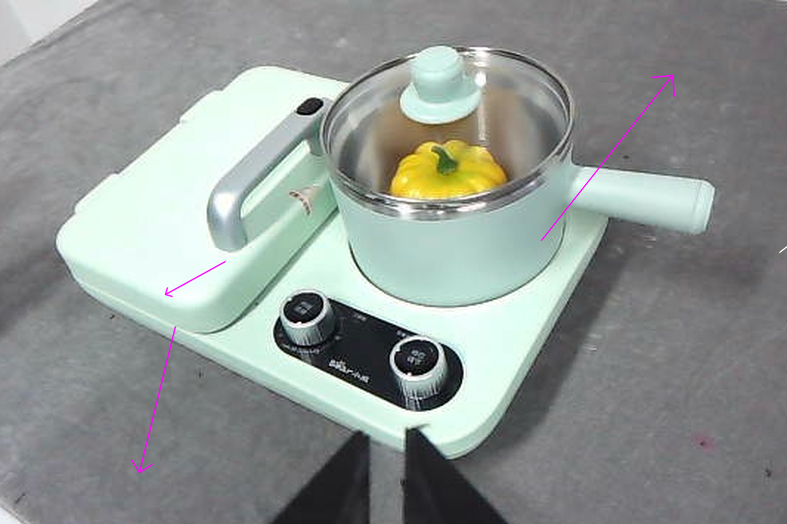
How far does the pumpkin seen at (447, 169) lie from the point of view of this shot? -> Approximately 0.442 m.
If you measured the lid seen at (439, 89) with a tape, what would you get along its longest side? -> Approximately 0.153 m.
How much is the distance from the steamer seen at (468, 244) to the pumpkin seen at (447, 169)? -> Approximately 0.074 m.
